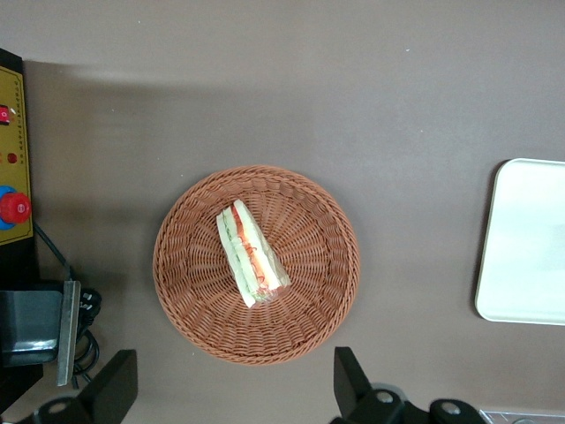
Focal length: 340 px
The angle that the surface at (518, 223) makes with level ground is 1 deg.
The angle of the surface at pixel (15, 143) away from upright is 4 deg.
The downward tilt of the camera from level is 83 deg.
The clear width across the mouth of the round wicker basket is 275 mm.
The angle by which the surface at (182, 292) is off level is 57 deg.
